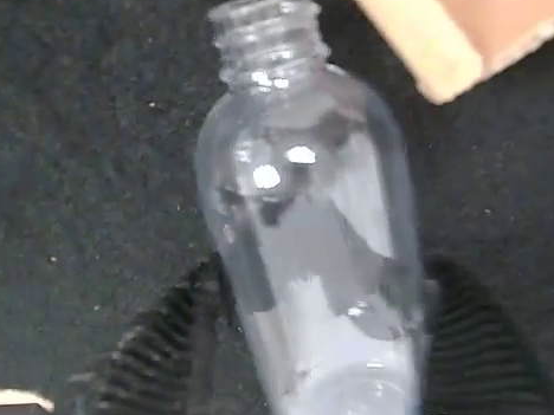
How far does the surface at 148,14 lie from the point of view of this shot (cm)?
Around 11.4 centimetres.
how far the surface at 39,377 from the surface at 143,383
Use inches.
Around 3.8 inches.
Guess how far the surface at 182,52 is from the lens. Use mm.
Around 118 millimetres.
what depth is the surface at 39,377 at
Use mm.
Around 172 millimetres.
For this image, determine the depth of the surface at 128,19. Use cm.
Around 11.5 centimetres.
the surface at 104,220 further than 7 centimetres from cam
Yes.
